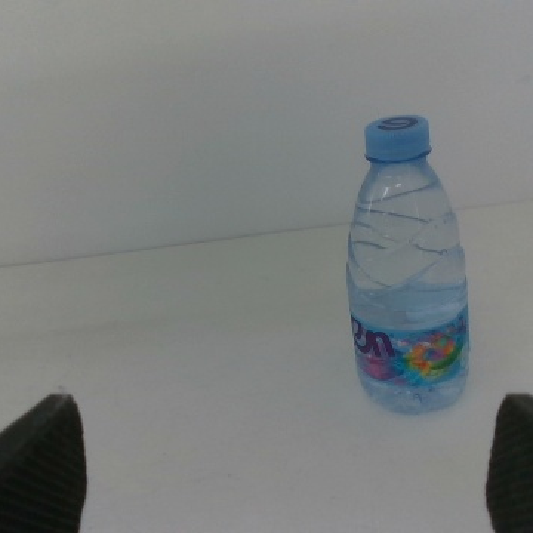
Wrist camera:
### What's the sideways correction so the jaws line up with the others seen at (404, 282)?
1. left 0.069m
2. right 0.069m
2.

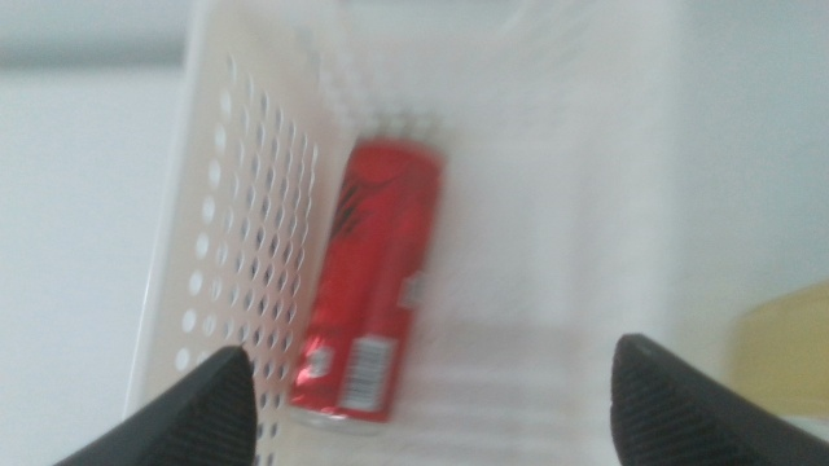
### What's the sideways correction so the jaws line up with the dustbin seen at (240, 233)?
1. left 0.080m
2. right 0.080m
1.

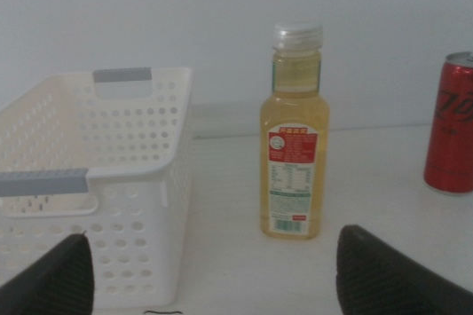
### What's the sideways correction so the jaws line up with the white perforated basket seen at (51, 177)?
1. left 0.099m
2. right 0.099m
1.

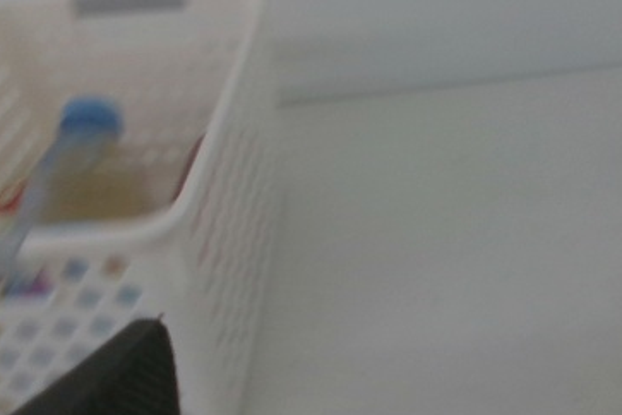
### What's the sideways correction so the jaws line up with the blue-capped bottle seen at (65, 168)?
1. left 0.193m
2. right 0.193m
1.

